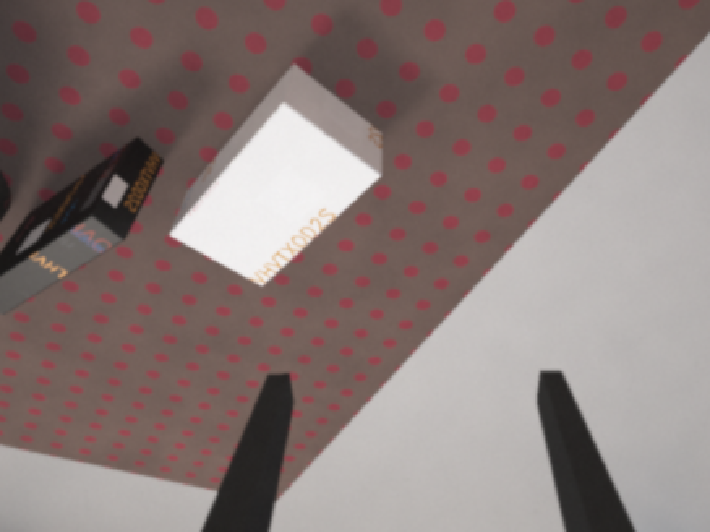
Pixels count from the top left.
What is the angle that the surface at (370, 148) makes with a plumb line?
Around 0 deg.
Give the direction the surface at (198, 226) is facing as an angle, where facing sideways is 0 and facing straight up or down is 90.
Around 90 deg.
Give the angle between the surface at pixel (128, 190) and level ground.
Around 90 deg.
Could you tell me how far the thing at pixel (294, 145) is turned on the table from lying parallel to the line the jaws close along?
Around 46 deg.
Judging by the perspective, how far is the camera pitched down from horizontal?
Around 46 deg.
